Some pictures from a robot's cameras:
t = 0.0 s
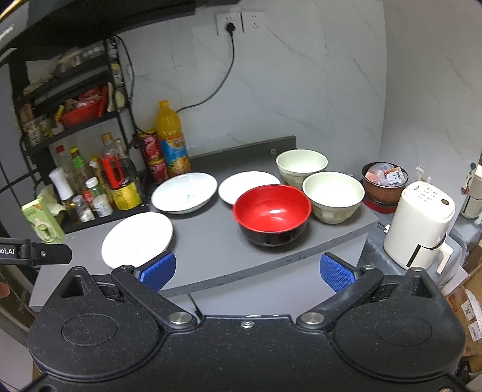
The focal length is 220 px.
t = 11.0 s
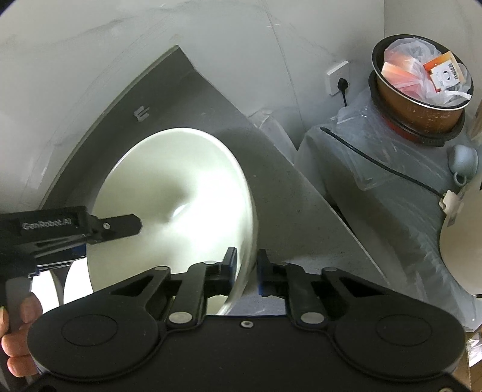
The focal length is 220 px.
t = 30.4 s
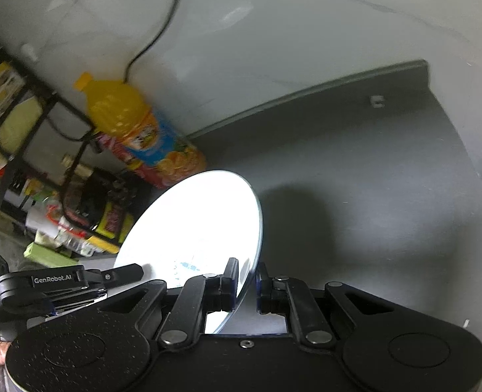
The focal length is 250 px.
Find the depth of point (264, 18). It's 10.0 inches away.
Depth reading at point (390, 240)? Point (390, 240) sits about 9.0 inches away.
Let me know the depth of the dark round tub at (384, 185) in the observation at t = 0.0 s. Around 31.0 inches.
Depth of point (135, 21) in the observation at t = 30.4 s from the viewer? I'd say 9.9 inches.
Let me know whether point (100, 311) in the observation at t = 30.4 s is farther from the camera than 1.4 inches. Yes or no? Yes
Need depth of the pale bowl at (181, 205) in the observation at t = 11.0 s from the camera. That's 7.3 inches.
